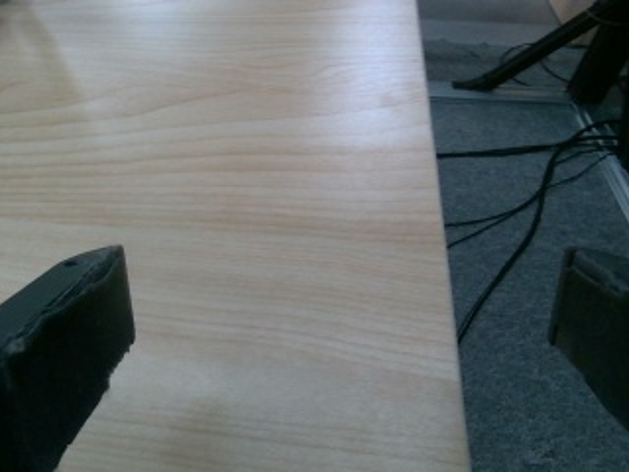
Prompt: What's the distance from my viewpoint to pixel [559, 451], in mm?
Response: approx. 726 millimeters

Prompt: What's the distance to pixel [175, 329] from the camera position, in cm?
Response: approx. 12.7 centimeters

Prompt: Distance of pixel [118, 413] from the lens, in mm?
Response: approx. 112 millimeters

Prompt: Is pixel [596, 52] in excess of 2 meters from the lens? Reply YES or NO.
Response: NO

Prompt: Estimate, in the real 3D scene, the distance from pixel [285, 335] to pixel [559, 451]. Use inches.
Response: approx. 31.8 inches

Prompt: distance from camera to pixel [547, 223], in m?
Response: approx. 1.026 meters

